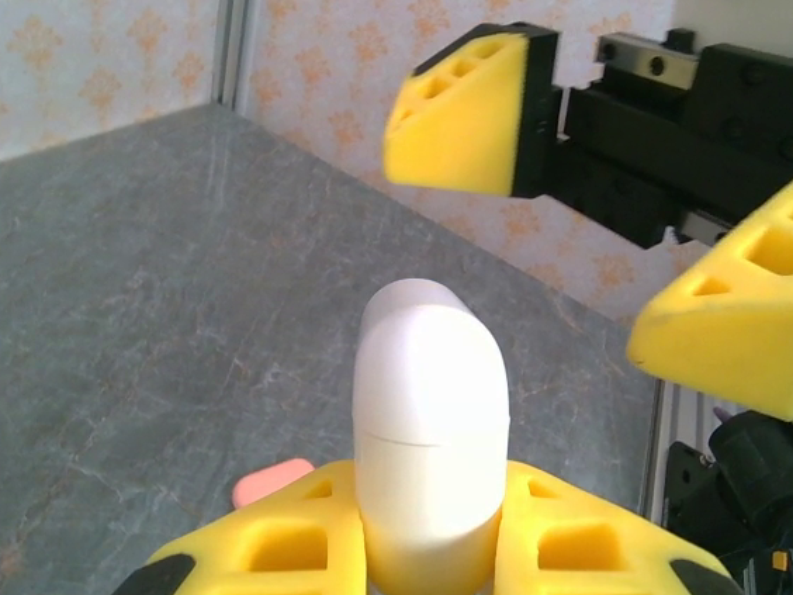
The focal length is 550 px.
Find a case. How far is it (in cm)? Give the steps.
Location: (429, 432)
Endpoints: (353, 443), (508, 443)
Apparent size = 508 - 353 = 155 px
Actual size: about 2.0 cm
Distance = focal length * actual size / apparent size = 550 * 2.0 / 155 = 7.1 cm
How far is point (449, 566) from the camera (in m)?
0.069
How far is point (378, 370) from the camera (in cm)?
6.9
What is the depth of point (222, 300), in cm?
51.3
